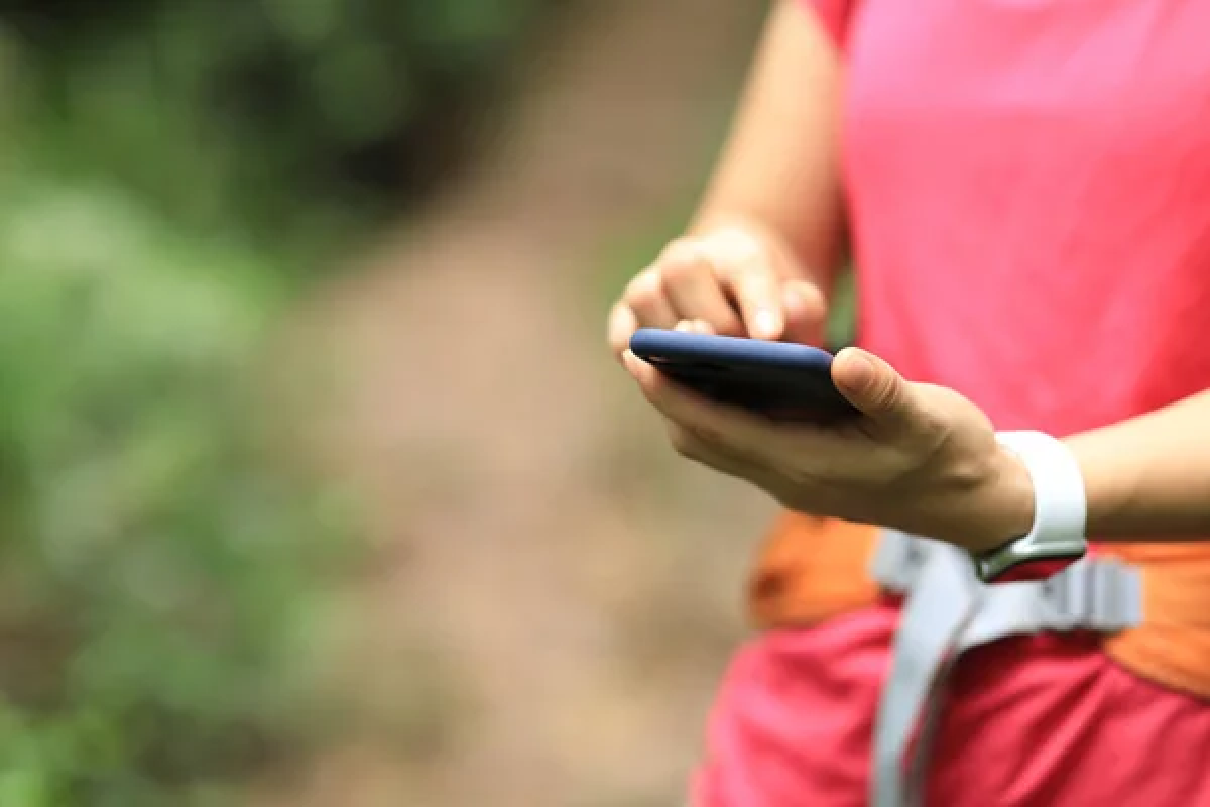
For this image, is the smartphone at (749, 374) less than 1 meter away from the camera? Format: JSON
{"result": true}
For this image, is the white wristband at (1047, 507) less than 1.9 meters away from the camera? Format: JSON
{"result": true}
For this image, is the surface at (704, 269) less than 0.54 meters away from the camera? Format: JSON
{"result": false}
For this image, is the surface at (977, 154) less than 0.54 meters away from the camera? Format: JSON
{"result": false}
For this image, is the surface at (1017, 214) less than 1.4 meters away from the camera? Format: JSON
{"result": true}
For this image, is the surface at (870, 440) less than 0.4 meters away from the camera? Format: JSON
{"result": false}
